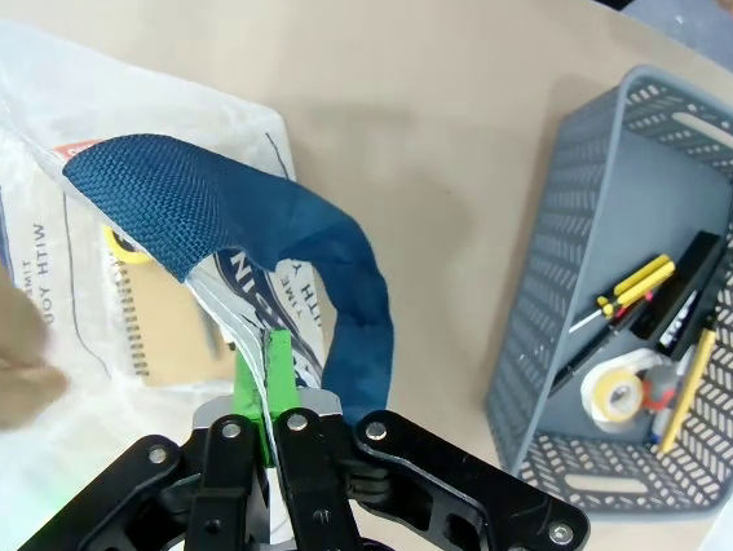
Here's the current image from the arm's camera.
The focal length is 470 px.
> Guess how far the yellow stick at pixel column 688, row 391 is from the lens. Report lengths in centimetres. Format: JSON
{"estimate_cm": 30.7}
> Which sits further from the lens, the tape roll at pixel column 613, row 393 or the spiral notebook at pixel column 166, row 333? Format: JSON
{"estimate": "tape roll"}
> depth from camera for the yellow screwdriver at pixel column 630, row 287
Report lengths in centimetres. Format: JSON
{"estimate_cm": 30.5}
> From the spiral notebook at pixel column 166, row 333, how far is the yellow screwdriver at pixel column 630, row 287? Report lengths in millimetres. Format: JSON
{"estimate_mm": 320}
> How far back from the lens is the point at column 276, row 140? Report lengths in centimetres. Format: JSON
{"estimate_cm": 27.1}
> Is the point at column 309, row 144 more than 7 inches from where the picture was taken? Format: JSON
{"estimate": true}
